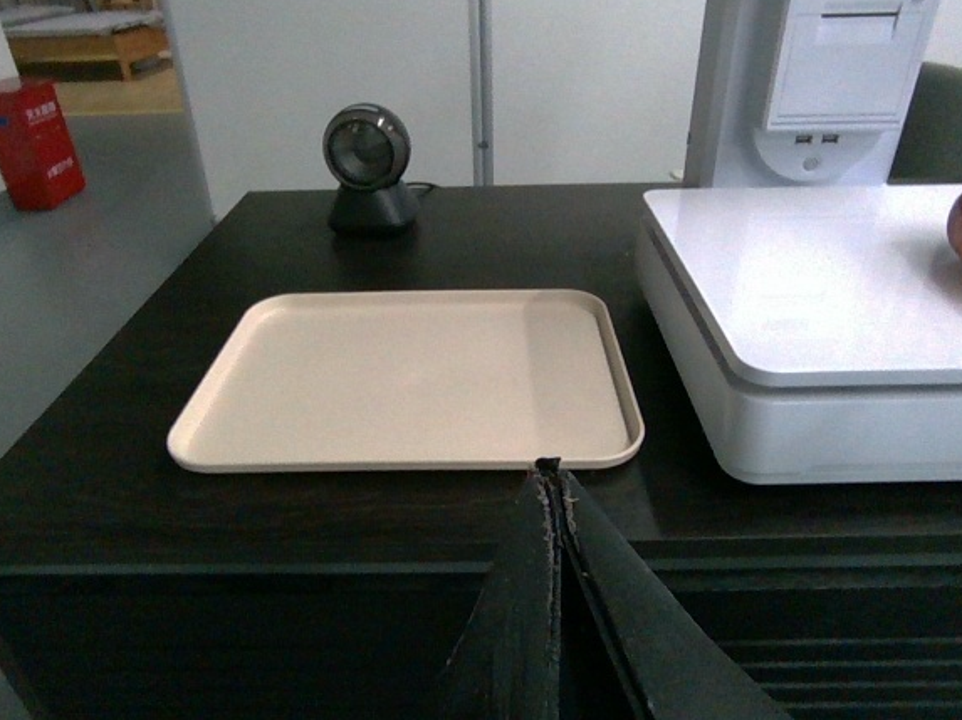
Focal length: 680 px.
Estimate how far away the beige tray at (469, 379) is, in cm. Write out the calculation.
Physical span ≈ 30.5 cm
Edges: (201, 383), (627, 377)
Span in pixels = √((627 − 201)² + (383 − 377)²) = 426 px
Distance = focal length × physical span / span in pixels = 680 × 30.5 / 426 = 48.7 cm
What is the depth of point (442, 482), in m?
0.41
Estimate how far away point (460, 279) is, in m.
0.64
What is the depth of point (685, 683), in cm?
6.2
